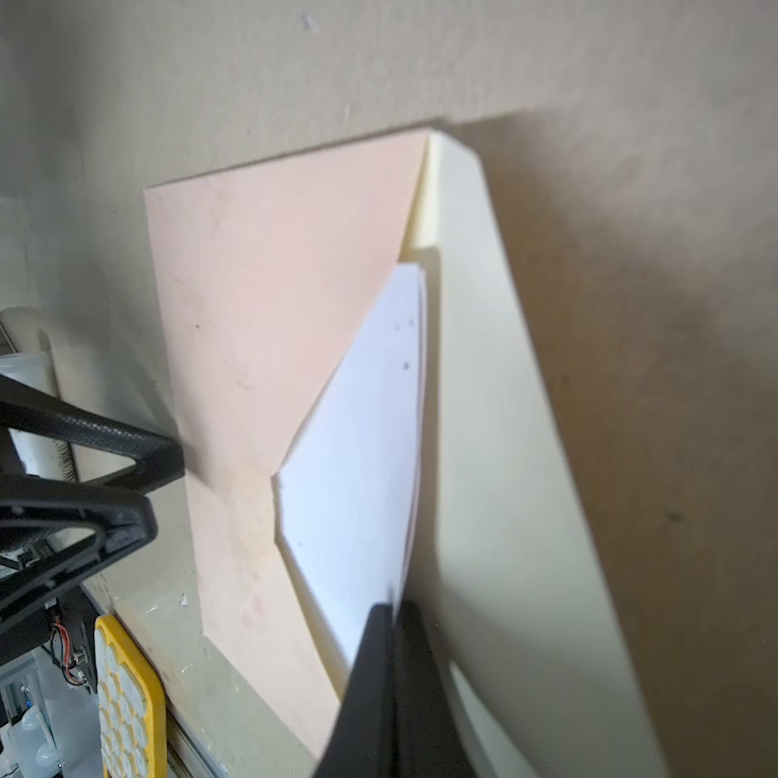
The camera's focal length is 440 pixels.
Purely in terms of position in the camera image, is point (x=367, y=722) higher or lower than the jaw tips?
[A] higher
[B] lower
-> [B] lower
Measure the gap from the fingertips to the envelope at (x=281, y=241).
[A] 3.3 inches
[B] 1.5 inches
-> [A] 3.3 inches
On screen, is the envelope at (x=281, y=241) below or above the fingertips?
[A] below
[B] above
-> [B] above
